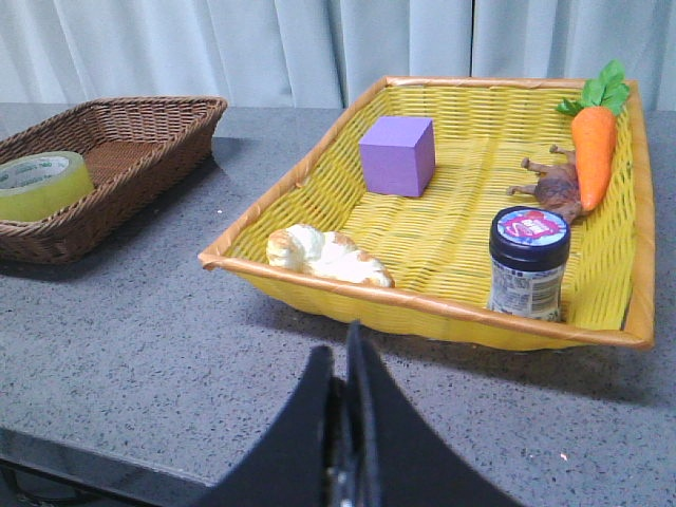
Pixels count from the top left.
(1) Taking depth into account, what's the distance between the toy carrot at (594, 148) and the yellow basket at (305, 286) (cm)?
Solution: About 30 centimetres
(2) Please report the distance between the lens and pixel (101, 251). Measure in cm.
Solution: About 53 centimetres
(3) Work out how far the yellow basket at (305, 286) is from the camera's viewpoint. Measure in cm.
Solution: About 35 centimetres
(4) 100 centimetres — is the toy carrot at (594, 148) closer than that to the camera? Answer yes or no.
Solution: Yes
